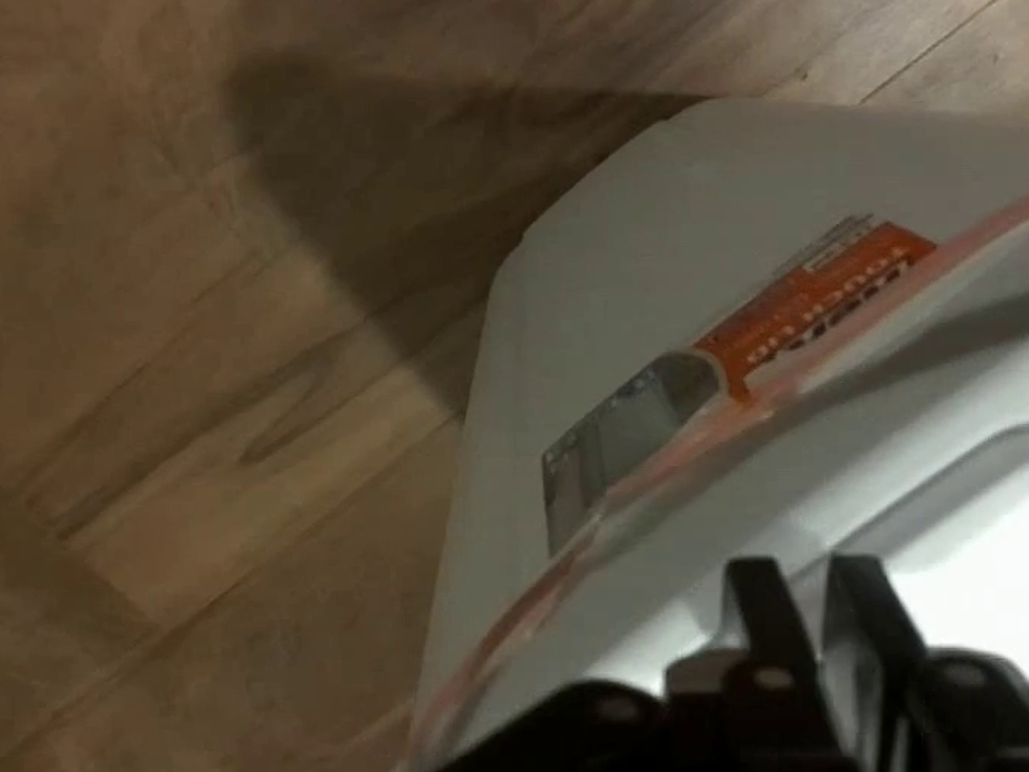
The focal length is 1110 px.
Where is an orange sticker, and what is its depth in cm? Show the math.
Location: (854, 264)
Edge pixels: (720, 370), (898, 227)
Span in the image = sqrt((898 - 720)^2 + (370 - 227)^2) = 228 px
Actual span ≈ 5.3 cm
Distance = focal length * actual span / span in the image = 1110 * 5.3 / 228 = 25.8 cm
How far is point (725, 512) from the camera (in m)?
0.182
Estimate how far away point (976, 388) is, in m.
0.169
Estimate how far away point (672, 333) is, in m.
0.312
